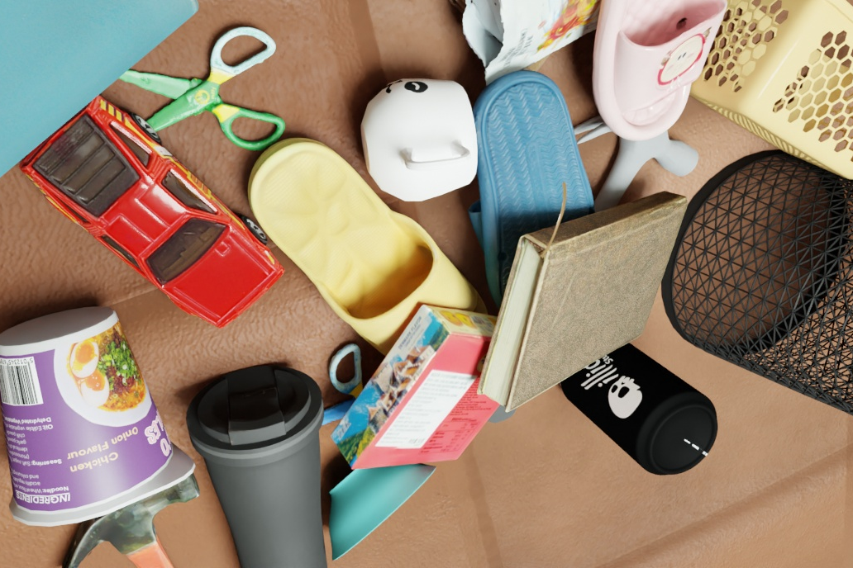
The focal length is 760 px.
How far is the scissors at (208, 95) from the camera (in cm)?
54.1
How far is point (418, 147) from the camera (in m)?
0.512
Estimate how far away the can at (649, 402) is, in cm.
68.8
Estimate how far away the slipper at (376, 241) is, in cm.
60.4
